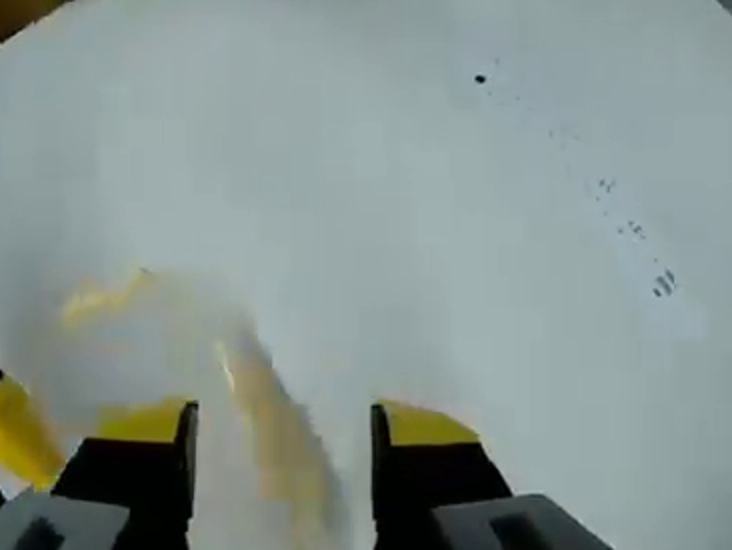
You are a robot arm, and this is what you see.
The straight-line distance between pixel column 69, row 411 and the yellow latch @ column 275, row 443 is 13.6cm.
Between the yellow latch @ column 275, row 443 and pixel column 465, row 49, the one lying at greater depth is pixel column 465, row 49.
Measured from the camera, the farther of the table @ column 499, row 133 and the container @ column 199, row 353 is the table.
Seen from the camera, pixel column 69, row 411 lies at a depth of 21.1cm.
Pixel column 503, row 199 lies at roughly 26.9cm from the camera.
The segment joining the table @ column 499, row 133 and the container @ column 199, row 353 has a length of 25.4cm.
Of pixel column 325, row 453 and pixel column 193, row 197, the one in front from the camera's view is pixel column 325, row 453.
